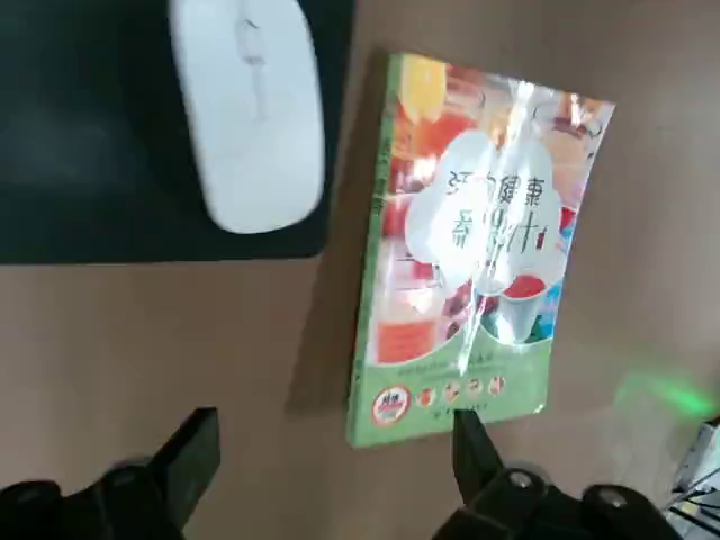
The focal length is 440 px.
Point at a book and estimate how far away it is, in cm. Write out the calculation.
Position in the image: (486, 156)
Endpoints: (420, 434), (503, 77)
Apparent span = √((503 − 420)² + (434 − 77)²) = 367 px
True span ≈ 24.1 cm
Depth = focal length × true span ÷ apparent span = 440 × 24.1 ÷ 367 = 28.9 cm
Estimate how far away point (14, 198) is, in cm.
17.7
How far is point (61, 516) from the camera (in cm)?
9.4
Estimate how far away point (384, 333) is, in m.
0.276
